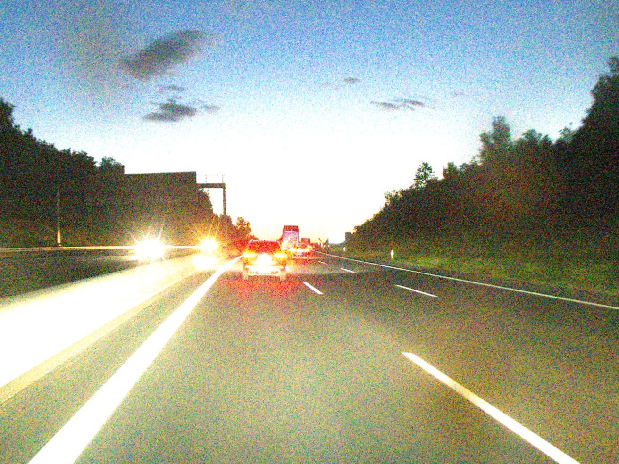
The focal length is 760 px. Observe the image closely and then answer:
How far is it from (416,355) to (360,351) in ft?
2.83

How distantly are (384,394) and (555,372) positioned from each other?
294 centimetres

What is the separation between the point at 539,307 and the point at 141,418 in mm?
15397

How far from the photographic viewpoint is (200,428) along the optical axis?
20.8 feet

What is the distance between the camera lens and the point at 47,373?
8621 millimetres

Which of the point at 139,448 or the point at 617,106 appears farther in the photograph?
the point at 617,106

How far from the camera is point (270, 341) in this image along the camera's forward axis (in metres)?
12.0

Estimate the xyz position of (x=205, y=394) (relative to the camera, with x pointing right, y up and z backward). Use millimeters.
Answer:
(-1069, -1594, -7783)

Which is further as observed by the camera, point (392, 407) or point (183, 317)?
point (183, 317)

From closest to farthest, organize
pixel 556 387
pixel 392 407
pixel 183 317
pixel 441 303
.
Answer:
pixel 392 407, pixel 556 387, pixel 183 317, pixel 441 303

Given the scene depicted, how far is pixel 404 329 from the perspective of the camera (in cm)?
1408

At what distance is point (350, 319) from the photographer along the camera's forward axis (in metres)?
15.8

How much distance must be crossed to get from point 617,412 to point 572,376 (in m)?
2.05

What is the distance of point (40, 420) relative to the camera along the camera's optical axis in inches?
250

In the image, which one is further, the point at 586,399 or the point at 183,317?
the point at 183,317

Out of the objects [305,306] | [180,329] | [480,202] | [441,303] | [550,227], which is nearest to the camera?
[180,329]

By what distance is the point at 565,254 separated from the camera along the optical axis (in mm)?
41707

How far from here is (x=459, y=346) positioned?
11982mm

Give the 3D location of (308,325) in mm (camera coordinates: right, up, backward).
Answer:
(-16, -1691, -14474)

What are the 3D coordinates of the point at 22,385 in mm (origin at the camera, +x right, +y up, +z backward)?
(-3007, -1540, -7802)

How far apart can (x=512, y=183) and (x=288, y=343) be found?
195ft

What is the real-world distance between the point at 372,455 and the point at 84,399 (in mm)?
3136

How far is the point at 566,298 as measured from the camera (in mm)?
24898
